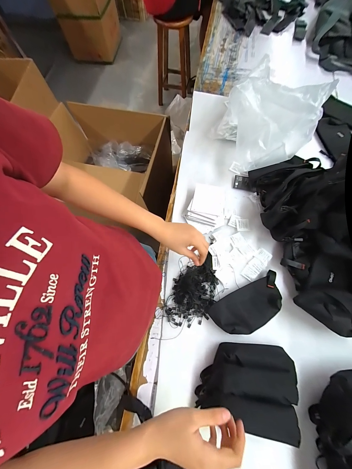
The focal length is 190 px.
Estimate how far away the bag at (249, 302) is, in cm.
47.4
